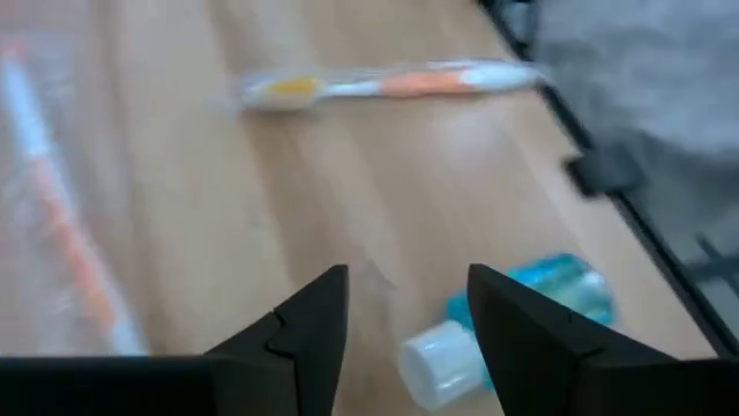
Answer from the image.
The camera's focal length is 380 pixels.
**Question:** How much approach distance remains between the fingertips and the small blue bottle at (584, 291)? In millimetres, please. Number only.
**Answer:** 36

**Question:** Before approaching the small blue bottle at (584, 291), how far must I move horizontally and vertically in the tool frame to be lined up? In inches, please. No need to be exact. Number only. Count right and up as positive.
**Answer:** 3, -1

